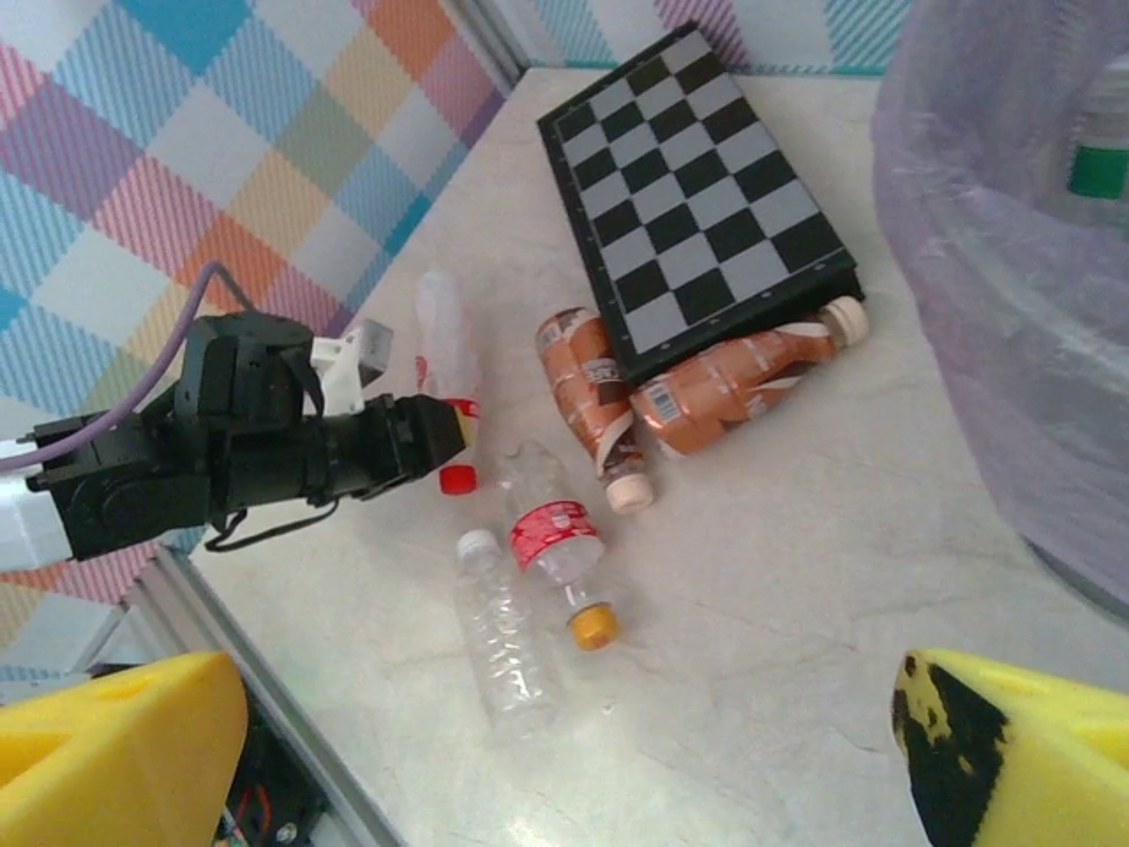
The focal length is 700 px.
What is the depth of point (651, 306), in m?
0.53
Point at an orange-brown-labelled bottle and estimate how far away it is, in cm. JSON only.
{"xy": [731, 383], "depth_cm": 45.6}
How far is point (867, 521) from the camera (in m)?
0.43
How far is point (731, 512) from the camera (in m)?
0.47
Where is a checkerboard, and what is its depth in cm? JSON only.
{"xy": [708, 246], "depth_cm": 53.3}
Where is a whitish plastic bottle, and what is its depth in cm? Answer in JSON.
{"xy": [448, 369], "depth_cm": 61.3}
